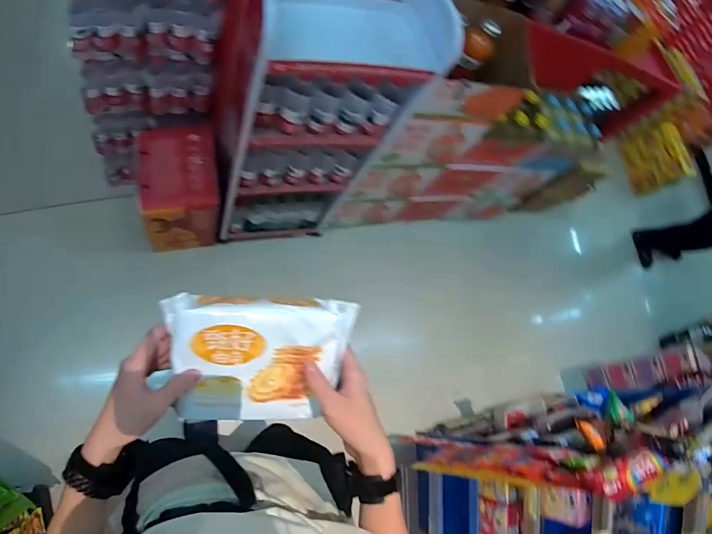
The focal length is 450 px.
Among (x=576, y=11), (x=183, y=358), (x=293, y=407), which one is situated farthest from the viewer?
(x=576, y=11)

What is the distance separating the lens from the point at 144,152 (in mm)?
1149

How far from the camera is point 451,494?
119.0cm

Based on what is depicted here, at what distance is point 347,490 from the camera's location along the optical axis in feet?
1.537

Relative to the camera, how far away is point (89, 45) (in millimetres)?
826

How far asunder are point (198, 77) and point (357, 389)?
0.930 metres

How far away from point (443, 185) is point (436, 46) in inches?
29.25

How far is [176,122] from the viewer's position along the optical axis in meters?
1.175

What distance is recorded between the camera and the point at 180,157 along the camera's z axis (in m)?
1.161

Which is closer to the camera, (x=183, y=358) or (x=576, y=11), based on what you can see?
(x=183, y=358)

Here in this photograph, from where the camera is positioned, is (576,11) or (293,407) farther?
(576,11)

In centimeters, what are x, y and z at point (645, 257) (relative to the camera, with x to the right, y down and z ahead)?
(208.5, -12.1, 270.5)

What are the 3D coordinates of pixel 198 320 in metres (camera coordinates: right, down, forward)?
(-0.152, 0.050, 0.410)

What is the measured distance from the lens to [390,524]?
44.2 cm

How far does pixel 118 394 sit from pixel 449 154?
1.119 metres

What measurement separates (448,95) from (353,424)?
72.1 cm

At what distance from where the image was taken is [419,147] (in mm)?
1169

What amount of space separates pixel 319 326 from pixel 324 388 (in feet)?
0.226

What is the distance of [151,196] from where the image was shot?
44.76 inches

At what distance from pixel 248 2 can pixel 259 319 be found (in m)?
0.667

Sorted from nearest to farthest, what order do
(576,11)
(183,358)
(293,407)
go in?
(183,358), (293,407), (576,11)

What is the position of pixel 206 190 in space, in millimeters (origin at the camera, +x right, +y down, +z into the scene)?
(-409, -218, 1178)
